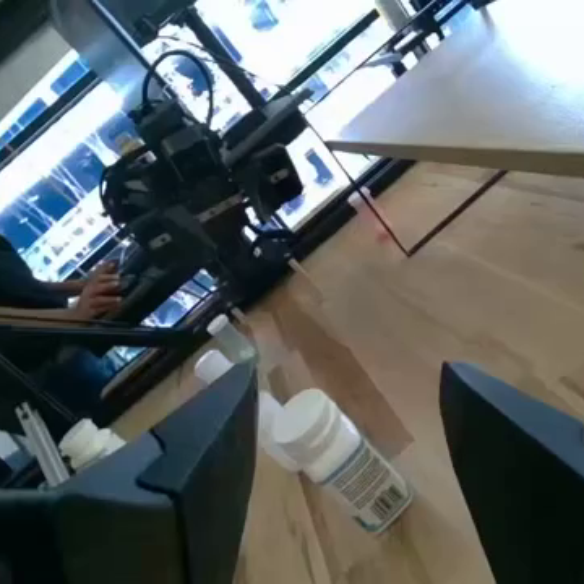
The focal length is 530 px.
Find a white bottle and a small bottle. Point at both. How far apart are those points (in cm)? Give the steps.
White bottle: pixel (317, 435), depth ≈ 28.2 cm
Small bottle: pixel (237, 347), depth ≈ 61.3 cm
Difference in the image plane ≈ 8.7 cm
Depth difference = 61.3 - 28.2 = 33.1 cm
Straight-line distance = sqrt(difference in the image plane^2 + depth difference^2) = sqrt(8.7^2 + 33.1^2) = 34.2 cm
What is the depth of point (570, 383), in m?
0.299
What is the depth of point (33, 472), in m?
0.804
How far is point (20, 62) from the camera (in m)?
2.651
